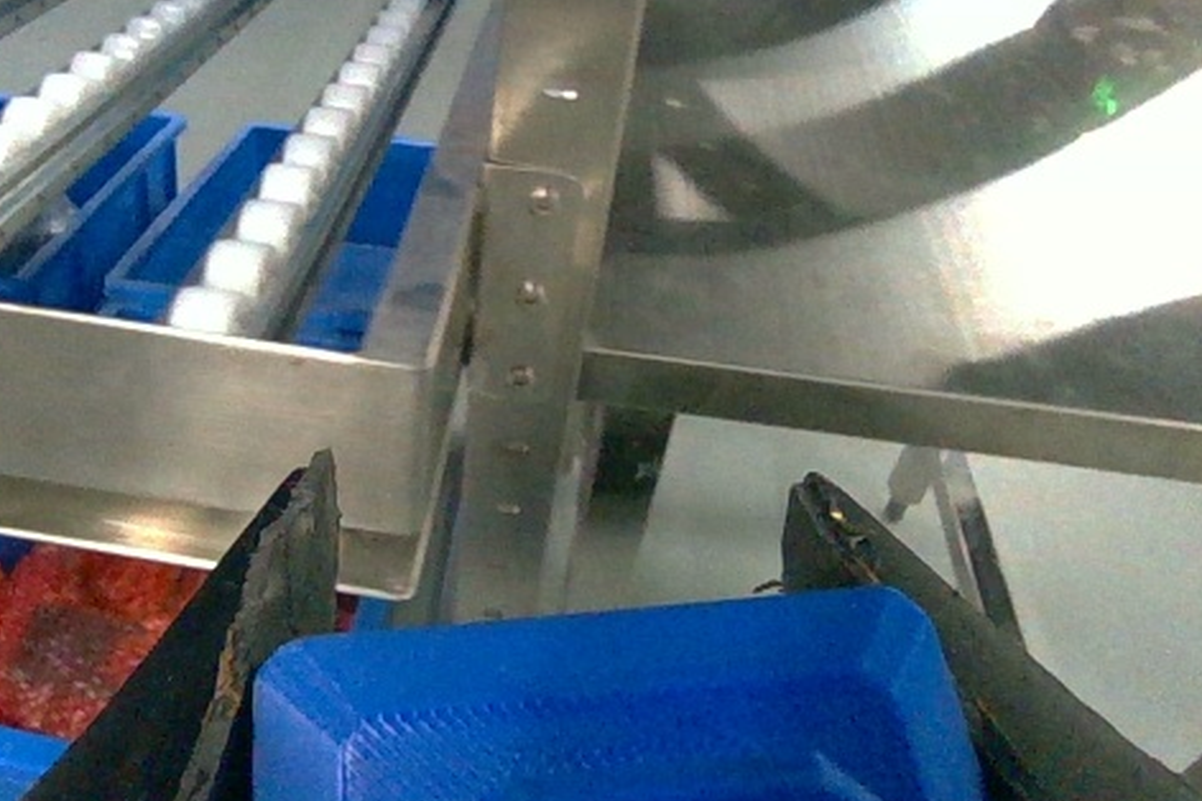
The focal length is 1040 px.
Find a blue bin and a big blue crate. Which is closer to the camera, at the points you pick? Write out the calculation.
Blue bin: pixel (766, 735), depth: about 6.1 cm
Big blue crate: pixel (57, 274), depth: about 108.4 cm
Depths: 6.1 < 108.4
Answer: blue bin
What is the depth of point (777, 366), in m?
0.501
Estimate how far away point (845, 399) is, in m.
0.499
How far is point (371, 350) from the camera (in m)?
0.303
